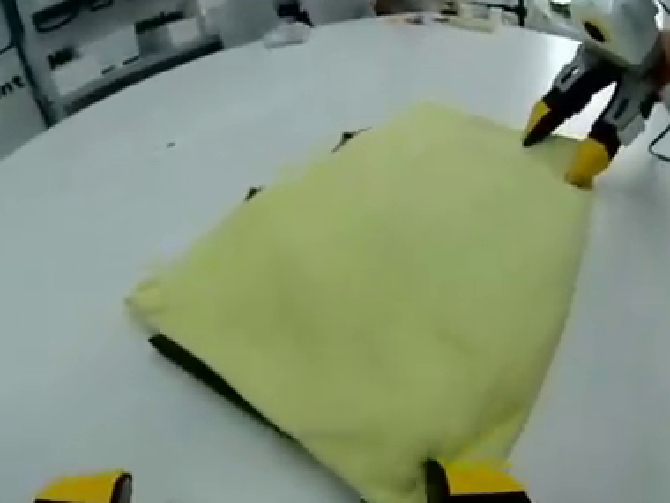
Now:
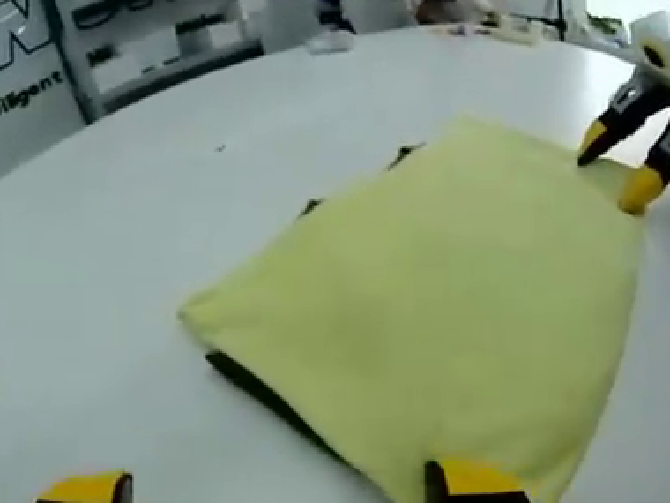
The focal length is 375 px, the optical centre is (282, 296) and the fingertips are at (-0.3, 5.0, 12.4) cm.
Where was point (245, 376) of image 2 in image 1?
[187, 358]
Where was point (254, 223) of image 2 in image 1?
[200, 213]
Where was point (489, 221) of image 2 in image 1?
[428, 199]
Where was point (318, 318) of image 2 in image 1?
[255, 298]
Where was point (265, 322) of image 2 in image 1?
[207, 304]
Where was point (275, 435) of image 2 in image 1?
[220, 415]
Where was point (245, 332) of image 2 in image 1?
[188, 315]
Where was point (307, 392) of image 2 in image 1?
[247, 370]
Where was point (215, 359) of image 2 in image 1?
[158, 342]
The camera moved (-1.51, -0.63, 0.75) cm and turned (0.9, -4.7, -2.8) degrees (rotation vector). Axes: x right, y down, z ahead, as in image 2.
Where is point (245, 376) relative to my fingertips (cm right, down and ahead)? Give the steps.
Same point in image 1: (187, 358)
Lens distortion: too large to triangulate
Estimated depth: about 16.9 cm
Right of the camera = (x - centre x) * depth / focal length = (245 - 282) * 16.9 / 375 = -1.7 cm
Down from the camera = (y - centre y) * depth / focal length = (376 - 296) * 16.9 / 375 = 3.6 cm
From the fingertips = (right, down, depth) - fingertips = (-1.7, 3.6, 16.9) - (-0.3, 5.0, 12.4) = (-1.4, -1.4, 4.5) cm
Is that point where the fingertips would close? no
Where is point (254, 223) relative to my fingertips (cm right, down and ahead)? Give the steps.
Same point in image 1: (200, 213)
Lens distortion: too large to triangulate
Estimated depth: about 27.1 cm
Right of the camera = (x - centre x) * depth / focal length = (254 - 282) * 27.1 / 375 = -2.0 cm
Down from the camera = (y - centre y) * depth / focal length = (223 - 296) * 27.1 / 375 = -5.3 cm
From the fingertips = (right, down, depth) - fingertips = (-2.0, -5.3, 27.1) - (-0.3, 5.0, 12.4) = (-1.7, -10.3, 14.7) cm
Is that point where the fingertips would close? no
